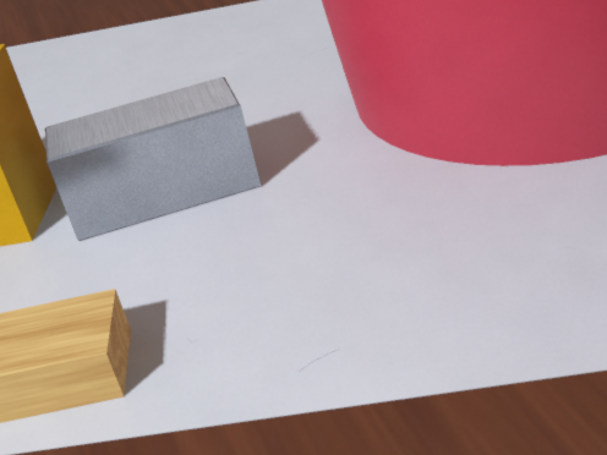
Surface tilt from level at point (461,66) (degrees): 83
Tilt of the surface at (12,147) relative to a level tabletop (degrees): 90
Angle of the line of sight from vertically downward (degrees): 59
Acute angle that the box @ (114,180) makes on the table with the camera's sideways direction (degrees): 15
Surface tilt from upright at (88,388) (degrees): 0
